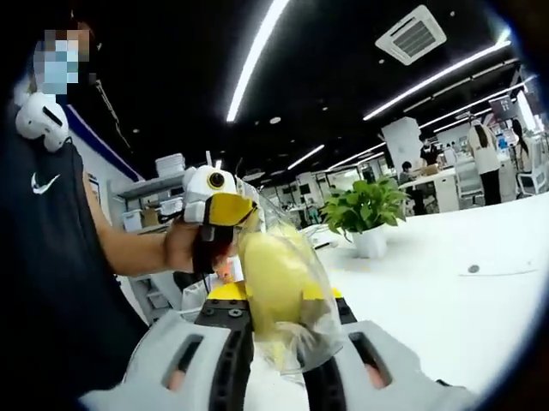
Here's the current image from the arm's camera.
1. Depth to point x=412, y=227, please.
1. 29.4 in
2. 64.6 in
1.
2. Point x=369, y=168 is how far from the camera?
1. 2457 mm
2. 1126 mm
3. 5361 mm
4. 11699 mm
3.
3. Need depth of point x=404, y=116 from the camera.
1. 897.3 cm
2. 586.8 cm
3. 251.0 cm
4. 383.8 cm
4.
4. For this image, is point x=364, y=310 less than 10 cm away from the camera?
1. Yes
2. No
2.
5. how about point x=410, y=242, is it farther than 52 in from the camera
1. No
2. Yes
1.
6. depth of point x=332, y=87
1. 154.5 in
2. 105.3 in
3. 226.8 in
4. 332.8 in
2.
